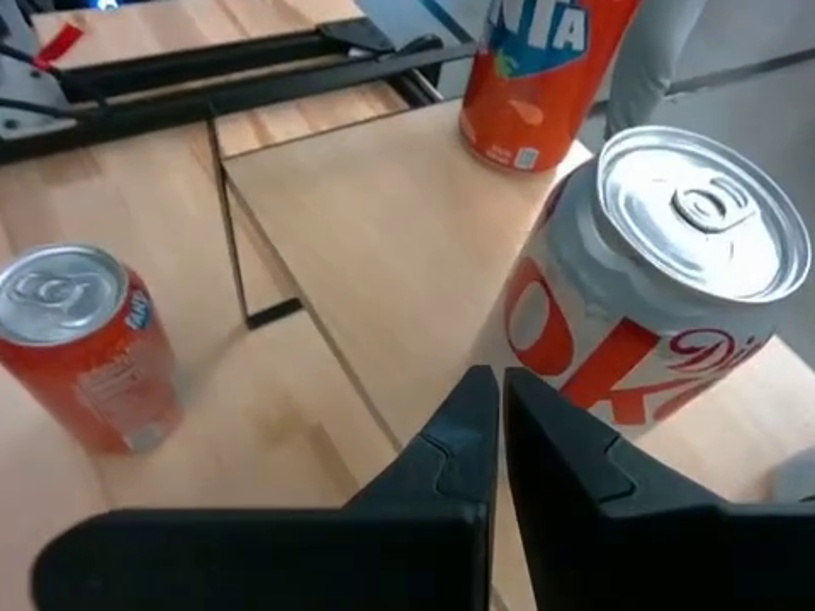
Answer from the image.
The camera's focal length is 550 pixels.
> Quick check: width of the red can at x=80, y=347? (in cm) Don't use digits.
Seven centimetres
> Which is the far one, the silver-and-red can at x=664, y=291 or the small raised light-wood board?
The small raised light-wood board
